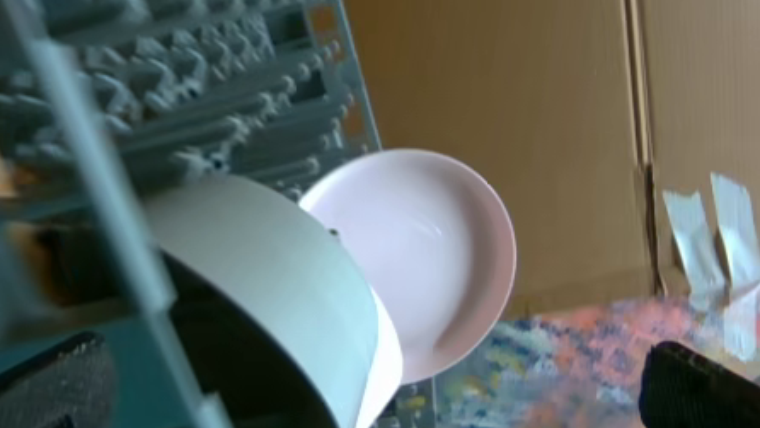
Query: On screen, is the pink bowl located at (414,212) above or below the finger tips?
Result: above
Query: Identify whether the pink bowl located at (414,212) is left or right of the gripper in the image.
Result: right
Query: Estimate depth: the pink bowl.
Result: approximately 16.6 inches
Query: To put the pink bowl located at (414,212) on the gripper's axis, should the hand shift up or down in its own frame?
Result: down
